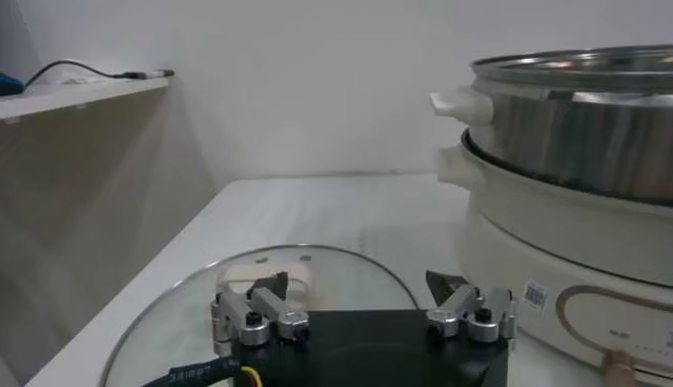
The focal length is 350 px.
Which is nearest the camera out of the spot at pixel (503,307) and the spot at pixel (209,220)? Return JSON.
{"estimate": "spot at pixel (503,307)"}
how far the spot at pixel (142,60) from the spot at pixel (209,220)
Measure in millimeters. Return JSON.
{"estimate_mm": 352}
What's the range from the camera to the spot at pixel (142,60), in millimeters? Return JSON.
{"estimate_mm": 649}
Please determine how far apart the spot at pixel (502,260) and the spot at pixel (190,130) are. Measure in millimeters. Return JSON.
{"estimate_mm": 622}
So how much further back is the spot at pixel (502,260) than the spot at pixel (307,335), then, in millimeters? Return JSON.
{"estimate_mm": 144}
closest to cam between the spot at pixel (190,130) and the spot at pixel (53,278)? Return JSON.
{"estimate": "spot at pixel (190,130)"}
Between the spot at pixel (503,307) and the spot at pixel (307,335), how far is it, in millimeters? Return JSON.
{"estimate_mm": 92}
